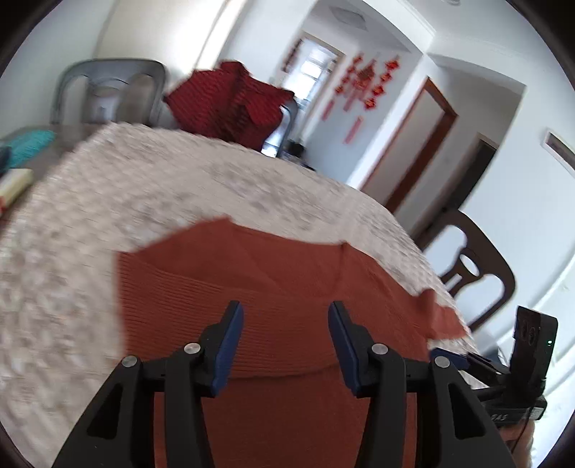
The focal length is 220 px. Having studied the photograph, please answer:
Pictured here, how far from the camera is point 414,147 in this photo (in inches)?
87.73

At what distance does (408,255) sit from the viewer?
0.469m

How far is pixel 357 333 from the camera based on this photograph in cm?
8.6

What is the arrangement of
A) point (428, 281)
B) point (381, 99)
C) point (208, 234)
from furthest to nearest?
1. point (381, 99)
2. point (428, 281)
3. point (208, 234)

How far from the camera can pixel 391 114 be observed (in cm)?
172.2

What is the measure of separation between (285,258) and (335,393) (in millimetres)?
148

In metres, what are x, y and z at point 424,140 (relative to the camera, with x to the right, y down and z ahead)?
(1.826, -1.392, 2.199)

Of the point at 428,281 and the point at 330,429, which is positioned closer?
the point at 330,429

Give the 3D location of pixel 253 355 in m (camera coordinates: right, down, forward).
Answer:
(-0.023, 0.081, 0.152)

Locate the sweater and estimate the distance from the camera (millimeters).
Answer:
[270,288], 203 millimeters

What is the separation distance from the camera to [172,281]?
0.162 meters

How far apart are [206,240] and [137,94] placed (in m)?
0.743

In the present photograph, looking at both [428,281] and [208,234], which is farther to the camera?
[428,281]

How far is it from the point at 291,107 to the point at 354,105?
2.086m

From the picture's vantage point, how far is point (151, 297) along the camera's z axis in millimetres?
143

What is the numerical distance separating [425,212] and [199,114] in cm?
277.4

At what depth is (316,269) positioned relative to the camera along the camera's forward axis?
25.4cm

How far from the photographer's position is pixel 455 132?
73.59 inches
